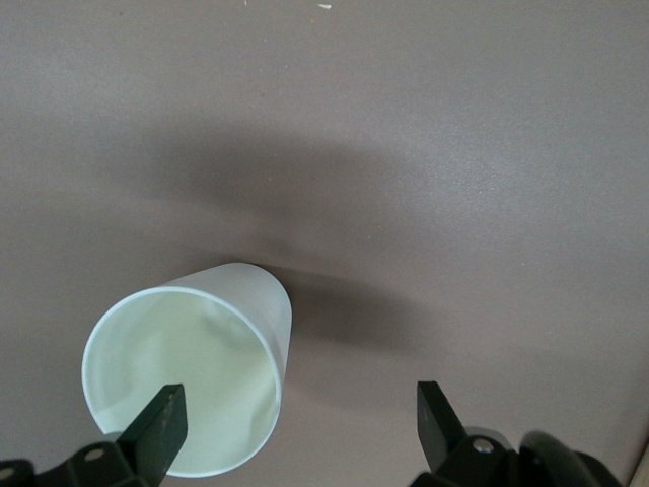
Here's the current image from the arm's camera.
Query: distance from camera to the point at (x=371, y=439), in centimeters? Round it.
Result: ~23 centimeters
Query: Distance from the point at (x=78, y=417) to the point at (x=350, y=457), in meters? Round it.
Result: ~0.17 meters
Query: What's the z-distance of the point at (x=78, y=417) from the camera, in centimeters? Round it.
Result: ~24 centimeters
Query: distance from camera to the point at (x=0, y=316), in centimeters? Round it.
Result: ~23 centimeters
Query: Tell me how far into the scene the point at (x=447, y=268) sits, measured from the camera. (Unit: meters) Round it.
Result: ~0.21 meters
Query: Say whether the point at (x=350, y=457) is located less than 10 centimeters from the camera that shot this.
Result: no
